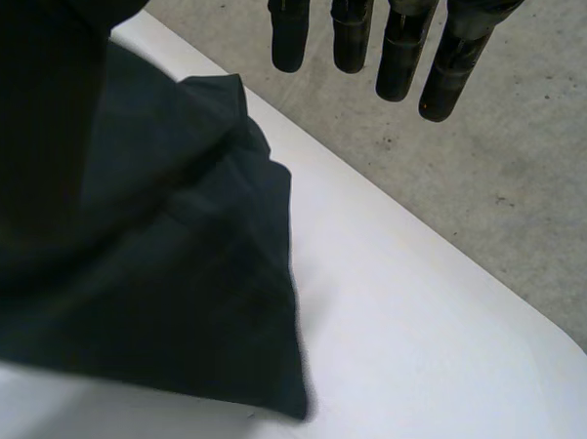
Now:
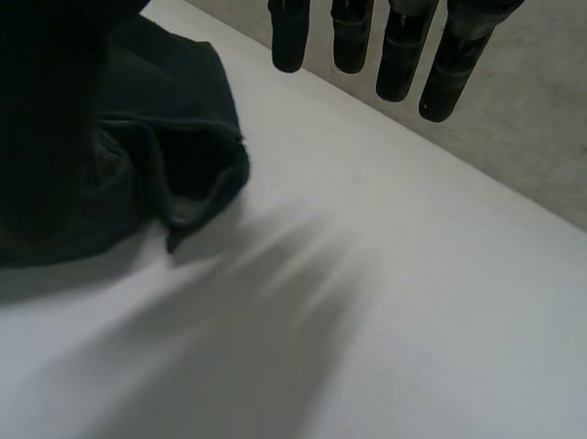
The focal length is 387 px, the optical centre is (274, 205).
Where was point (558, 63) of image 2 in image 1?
[480, 118]
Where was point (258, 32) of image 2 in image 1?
[209, 48]
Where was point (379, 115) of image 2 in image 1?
[318, 145]
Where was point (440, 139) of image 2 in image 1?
[373, 175]
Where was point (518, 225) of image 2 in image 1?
[431, 265]
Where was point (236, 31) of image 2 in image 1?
[188, 44]
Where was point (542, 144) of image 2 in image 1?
[463, 190]
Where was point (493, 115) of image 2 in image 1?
[422, 158]
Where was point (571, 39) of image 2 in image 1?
[492, 98]
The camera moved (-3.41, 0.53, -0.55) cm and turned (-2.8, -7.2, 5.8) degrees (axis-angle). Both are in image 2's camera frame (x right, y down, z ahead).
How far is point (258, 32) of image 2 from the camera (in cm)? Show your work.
Match in image 1: (209, 48)
Lens distortion: small
Without the rotation = (209, 48) rotated by (2.8, 7.2, -5.8) degrees = (241, 33)
Disparity in x = 241 - 258 = -17 px
Pixels from centre = 241 - 274 = -33 px
Depth = (focal length * move right - pixels from centre * move ahead) / disparity = (387 * (-3.41) - (-33) * (-0.55)) / (-17) = (-1319.67 - 18.15) / (-17) = -1337.82 / (-17) = 78.7 cm
